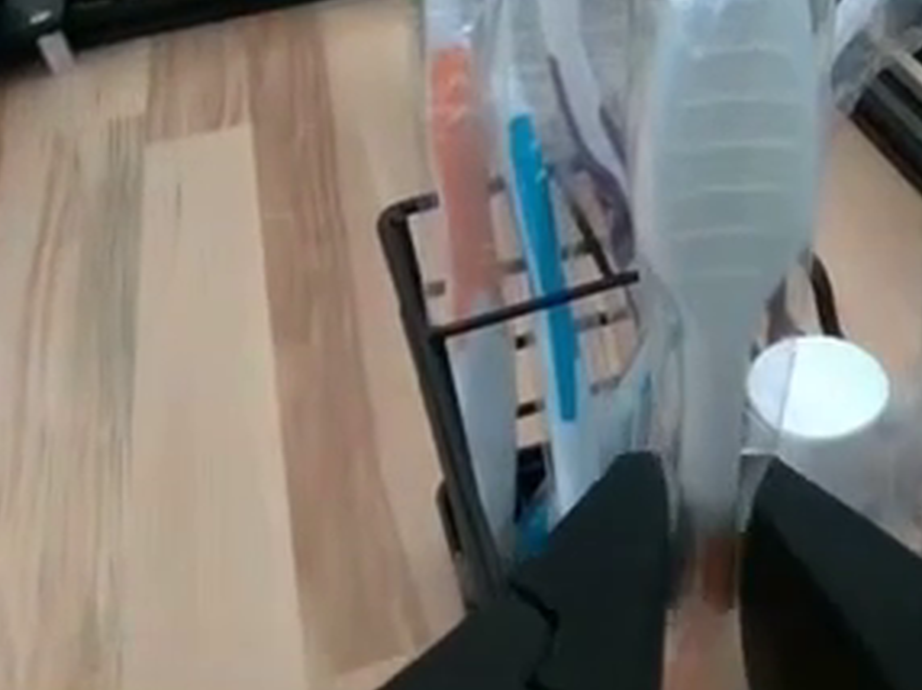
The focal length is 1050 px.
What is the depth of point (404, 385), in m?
0.317
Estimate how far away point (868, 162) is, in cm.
38.6
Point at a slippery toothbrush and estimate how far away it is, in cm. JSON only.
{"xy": [733, 104], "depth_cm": 8.9}
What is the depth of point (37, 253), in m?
0.381
